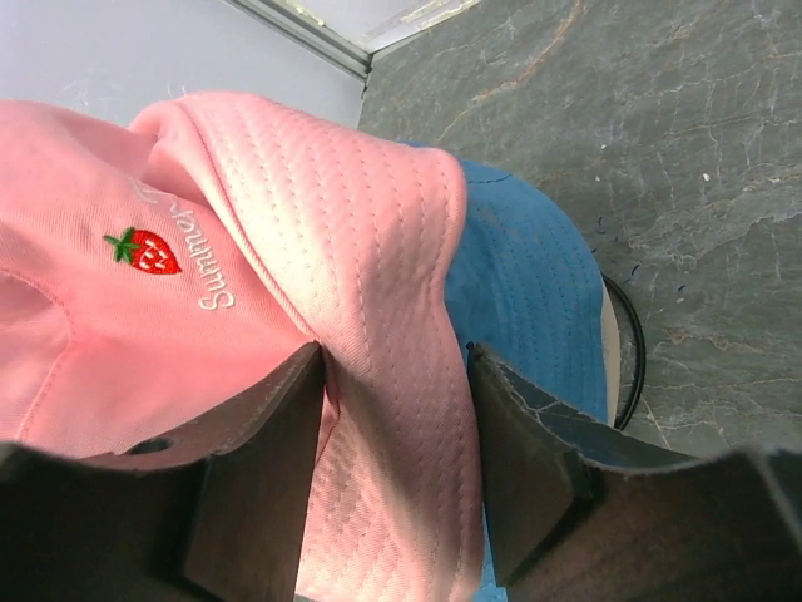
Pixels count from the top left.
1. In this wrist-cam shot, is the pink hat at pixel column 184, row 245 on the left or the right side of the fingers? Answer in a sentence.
To bring the tool in line with the pink hat at pixel column 184, row 245, nudge it left.
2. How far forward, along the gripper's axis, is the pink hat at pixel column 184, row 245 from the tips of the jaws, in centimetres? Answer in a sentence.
Only counting the approach direction, the pink hat at pixel column 184, row 245 is forward of the fingertip plane by 1.9 cm.
